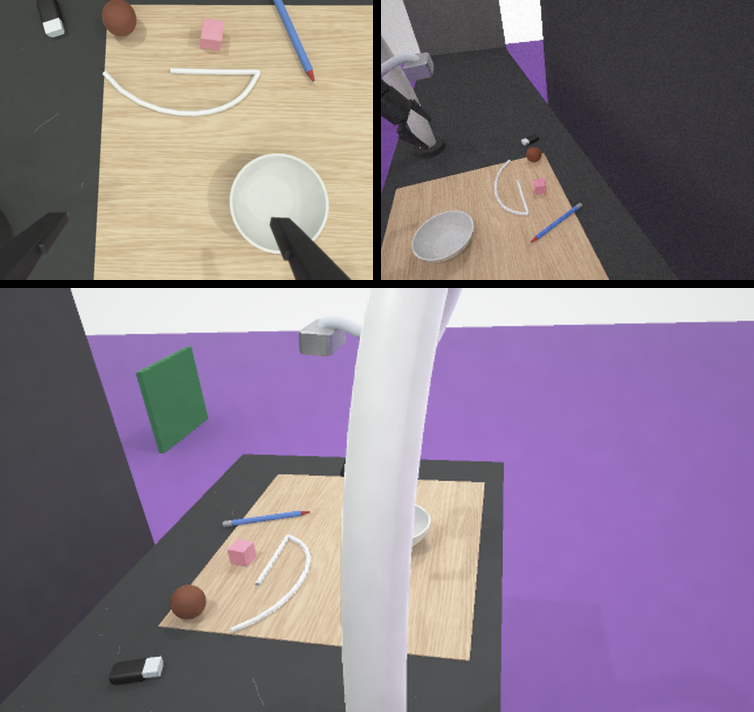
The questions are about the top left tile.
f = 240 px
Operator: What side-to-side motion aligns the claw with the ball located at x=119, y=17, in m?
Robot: Left: 0.078 m
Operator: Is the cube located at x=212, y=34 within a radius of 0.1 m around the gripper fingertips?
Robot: No
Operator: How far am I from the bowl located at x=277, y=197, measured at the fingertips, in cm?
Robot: 22.3 cm
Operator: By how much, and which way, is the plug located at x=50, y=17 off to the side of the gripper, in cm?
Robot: Left: 17.8 cm
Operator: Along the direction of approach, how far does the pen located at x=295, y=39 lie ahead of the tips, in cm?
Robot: 25.2 cm
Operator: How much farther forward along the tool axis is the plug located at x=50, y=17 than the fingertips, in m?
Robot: 0.263 m
